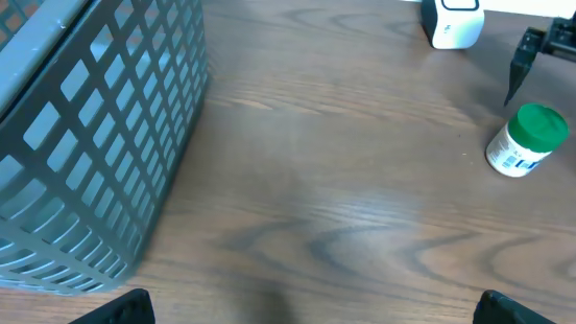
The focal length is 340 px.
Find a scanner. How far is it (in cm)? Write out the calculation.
Location: (452, 21)
Edge pixels: (421, 24), (483, 24)
Size in the image = 483 - 421 = 62 px
Physical size ≈ 11.2 cm
Distance from the camera = focal length × physical size / size in the image = 340 × 11.2 / 62 = 61.4 cm
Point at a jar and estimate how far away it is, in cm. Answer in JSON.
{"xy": [526, 140], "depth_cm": 42.7}
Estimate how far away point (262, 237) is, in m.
0.407
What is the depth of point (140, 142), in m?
0.301
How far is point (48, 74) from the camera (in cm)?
17.0
